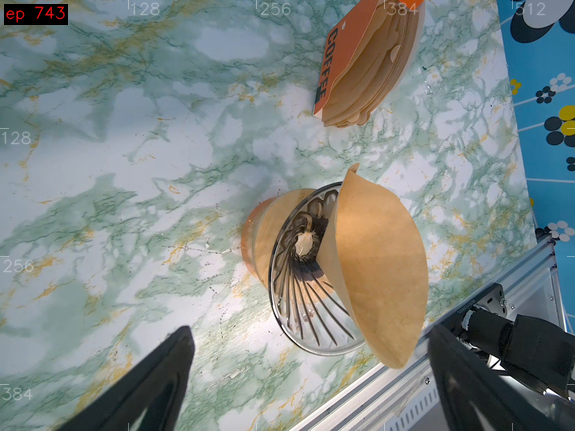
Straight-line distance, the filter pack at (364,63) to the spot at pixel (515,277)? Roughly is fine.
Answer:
Roughly 0.53 m.
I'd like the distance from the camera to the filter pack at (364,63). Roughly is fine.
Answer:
I'd estimate 0.27 m.
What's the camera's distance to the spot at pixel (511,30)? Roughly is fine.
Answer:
Depth: 0.46 m.
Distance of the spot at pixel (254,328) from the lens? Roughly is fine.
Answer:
Somewhere near 0.31 m.
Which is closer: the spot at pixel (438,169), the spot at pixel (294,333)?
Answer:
It's the spot at pixel (294,333).
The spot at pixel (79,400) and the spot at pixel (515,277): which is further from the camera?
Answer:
The spot at pixel (515,277) sits farther back.
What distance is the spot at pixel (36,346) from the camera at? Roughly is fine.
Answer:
It's about 0.25 m away.
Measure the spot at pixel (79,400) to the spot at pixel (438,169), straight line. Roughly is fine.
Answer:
Looks like 0.54 m.
